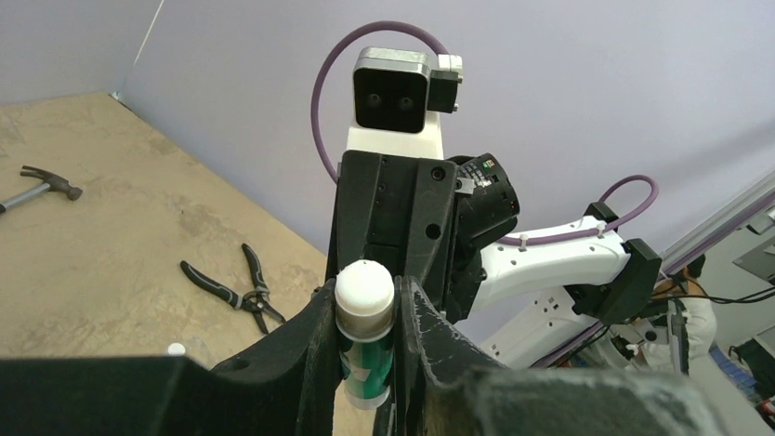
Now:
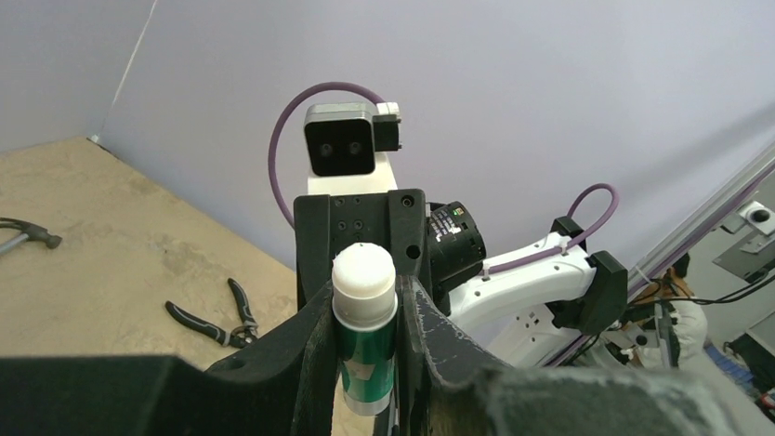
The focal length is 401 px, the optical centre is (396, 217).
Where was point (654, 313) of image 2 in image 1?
[667, 310]
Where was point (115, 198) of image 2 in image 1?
[135, 155]
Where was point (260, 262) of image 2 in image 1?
[274, 230]
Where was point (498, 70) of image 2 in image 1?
[530, 48]
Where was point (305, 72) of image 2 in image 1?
[331, 38]
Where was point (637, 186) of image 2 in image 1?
[664, 179]
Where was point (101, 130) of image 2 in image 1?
[123, 87]
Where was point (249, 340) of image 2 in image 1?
[261, 305]
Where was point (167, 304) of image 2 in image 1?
[182, 263]
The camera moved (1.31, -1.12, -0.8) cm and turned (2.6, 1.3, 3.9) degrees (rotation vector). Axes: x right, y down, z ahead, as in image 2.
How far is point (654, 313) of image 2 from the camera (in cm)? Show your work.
Match in image 1: (667, 310)
Lens distortion: small
Without the rotation = (667, 310) rotated by (-2.6, -1.3, -3.9) degrees = (663, 309)
Parallax in x = 663 - 654 = 9 px, too small to triangulate
Depth ~ 83.4 cm
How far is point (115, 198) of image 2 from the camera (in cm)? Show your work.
Match in image 1: (135, 155)
Lens distortion: small
Without the rotation = (135, 155) rotated by (-2.6, -1.3, -3.9) degrees = (120, 191)
Parallax in y = 191 - 198 = -7 px, too small to triangulate
Depth ~ 67.1 cm
